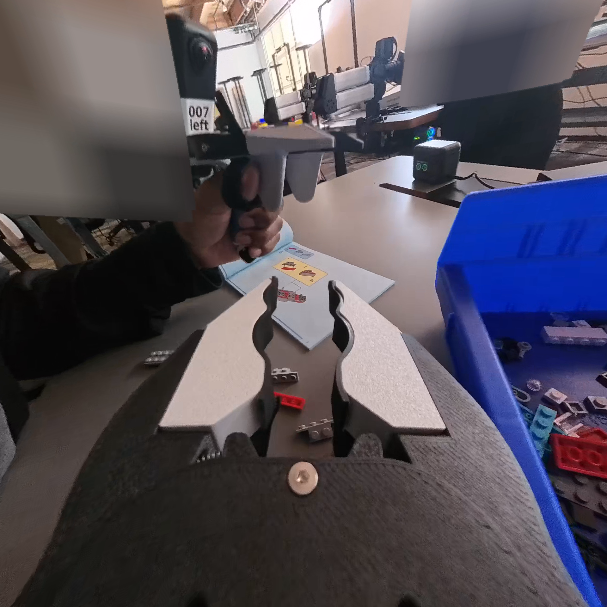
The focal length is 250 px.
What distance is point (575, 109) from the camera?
2269mm

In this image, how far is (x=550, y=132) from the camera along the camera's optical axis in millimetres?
893

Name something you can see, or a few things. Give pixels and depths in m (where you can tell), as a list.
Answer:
- open pale-blue instruction booklet [363,286]: 0.290 m
- grey studded bracket [285,375]: 0.214 m
- longer grey studded plate [157,357]
- flat red plate [291,401]: 0.199 m

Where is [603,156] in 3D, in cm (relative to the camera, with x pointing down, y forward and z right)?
(-131.8, 229.0, 269.4)

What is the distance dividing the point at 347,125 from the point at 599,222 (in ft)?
4.650

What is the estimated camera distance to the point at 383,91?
3.649ft

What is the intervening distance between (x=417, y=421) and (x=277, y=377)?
161 mm

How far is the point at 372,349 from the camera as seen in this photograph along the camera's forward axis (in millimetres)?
87

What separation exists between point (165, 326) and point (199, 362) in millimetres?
282

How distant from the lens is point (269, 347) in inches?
9.89

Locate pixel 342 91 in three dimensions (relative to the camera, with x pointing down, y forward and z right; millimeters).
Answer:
(-877, 1052, 161)

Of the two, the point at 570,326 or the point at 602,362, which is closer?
the point at 602,362

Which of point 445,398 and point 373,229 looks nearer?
point 445,398

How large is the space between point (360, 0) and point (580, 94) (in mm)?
2951

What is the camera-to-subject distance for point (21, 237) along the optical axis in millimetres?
3989

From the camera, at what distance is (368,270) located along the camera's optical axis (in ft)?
1.026

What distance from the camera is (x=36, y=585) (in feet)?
0.133

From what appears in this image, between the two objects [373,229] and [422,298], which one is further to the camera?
[373,229]
